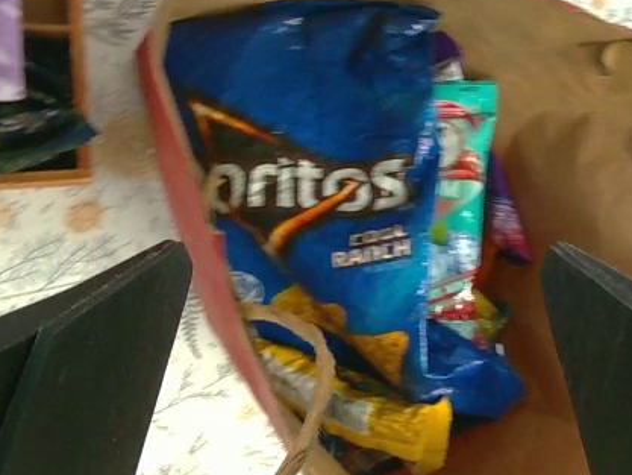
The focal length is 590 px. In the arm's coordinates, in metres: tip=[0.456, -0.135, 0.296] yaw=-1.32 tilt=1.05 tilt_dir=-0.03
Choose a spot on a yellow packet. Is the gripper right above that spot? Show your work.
Yellow packet: pixel (376, 421)
Where the gripper would land: (225, 247)
Offset right in the picture ≈ 0.075 m
Offset up in the picture ≈ -0.088 m
Picture right, in the arm's axes = (cos(yaw), sin(yaw)) = (cos(-1.32), sin(-1.32)) = (0.248, -0.969)
Picture up, in the arm's axes = (-sin(yaw), cos(yaw)) = (0.969, 0.248)
Move = offset right * picture right + offset up * picture up = 0.075 * (0.248, -0.969) + (-0.088) * (0.969, 0.248) = (-0.067, -0.094) m
Target = tip + move = (0.456, -0.135) + (-0.067, -0.094) = (0.389, -0.229) m
Distance to move = sqrt((-0.067)^2 + (-0.094)^2) = 0.115 m
Lined up (within 0.02 m)? 0.115 >= 0.02, so no
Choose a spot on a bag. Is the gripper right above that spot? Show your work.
Bag: pixel (611, 141)
Where the gripper would land: (225, 247)
Offset right in the picture ≈ 0.201 m
Offset up in the picture ≈ 0.059 m
Picture right, in the arm's axes = (cos(yaw), sin(yaw)) = (cos(-1.32), sin(-1.32)) = (0.248, -0.969)
Picture up, in the arm's axes = (-sin(yaw), cos(yaw)) = (0.969, 0.248)
Move = offset right * picture right + offset up * picture up = 0.201 * (0.248, -0.969) + 0.059 * (0.969, 0.248) = (0.107, -0.180) m
Target = tip + move = (0.456, -0.135) + (0.107, -0.180) = (0.563, -0.315) m
Distance to move = sqrt(0.107^2 + (-0.180)^2) = 0.209 m
Lined up (within 0.02 m)? 0.209 >= 0.02, so no
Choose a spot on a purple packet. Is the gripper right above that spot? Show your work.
Purple packet: pixel (503, 223)
Where the gripper would land: (225, 247)
Offset right in the picture ≈ 0.178 m
Offset up in the picture ≈ 0.014 m
Picture right, in the arm's axes = (cos(yaw), sin(yaw)) = (cos(-1.32), sin(-1.32)) = (0.248, -0.969)
Picture up, in the arm's axes = (-sin(yaw), cos(yaw)) = (0.969, 0.248)
Move = offset right * picture right + offset up * picture up = 0.178 * (0.248, -0.969) + 0.014 * (0.969, 0.248) = (0.058, -0.169) m
Target = tip + move = (0.456, -0.135) + (0.058, -0.169) = (0.514, -0.304) m
Distance to move = sqrt(0.058^2 + (-0.169)^2) = 0.179 m
Lined up (within 0.02 m)? 0.179 >= 0.02, so no
